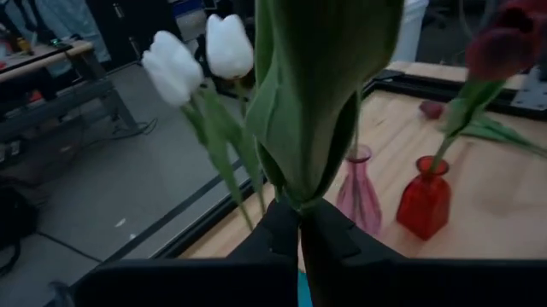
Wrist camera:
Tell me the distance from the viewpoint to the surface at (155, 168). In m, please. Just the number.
2.06
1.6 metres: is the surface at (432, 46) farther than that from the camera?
yes
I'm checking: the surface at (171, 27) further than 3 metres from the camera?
yes
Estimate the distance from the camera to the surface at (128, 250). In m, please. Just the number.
1.52
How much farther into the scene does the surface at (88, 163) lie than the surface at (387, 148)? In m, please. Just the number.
1.77
